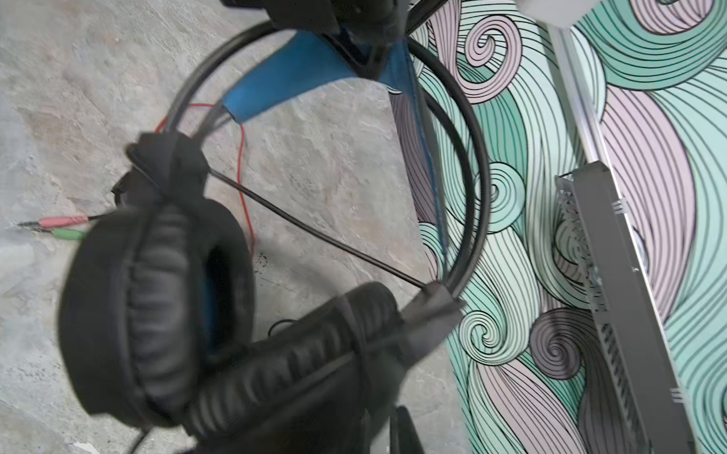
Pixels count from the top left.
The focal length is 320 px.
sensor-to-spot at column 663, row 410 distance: 377 mm
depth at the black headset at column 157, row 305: 125 mm
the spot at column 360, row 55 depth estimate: 183 mm
